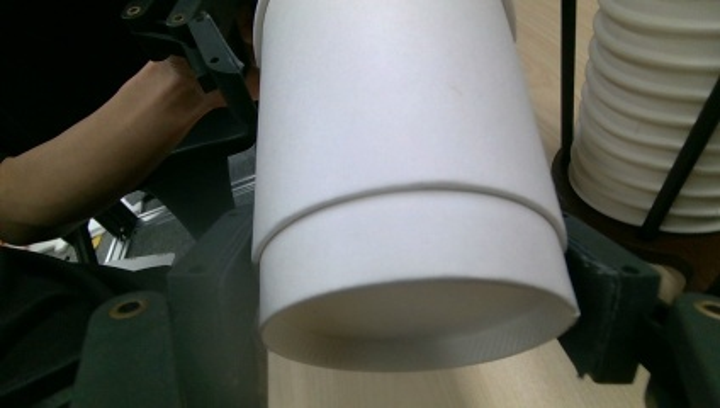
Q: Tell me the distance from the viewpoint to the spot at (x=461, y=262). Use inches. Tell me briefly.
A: Its depth is about 2.0 inches.
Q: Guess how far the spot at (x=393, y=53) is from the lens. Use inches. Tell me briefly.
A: About 2.5 inches.
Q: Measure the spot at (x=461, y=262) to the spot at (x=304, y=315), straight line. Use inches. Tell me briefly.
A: 1.1 inches
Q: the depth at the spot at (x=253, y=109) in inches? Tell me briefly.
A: Maybe 4.8 inches.
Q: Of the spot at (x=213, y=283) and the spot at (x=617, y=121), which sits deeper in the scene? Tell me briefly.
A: My answer is the spot at (x=617, y=121).
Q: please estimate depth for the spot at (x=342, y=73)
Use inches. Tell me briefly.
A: 2.6 inches from the camera.
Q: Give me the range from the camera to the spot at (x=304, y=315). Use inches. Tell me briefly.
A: About 2.4 inches.
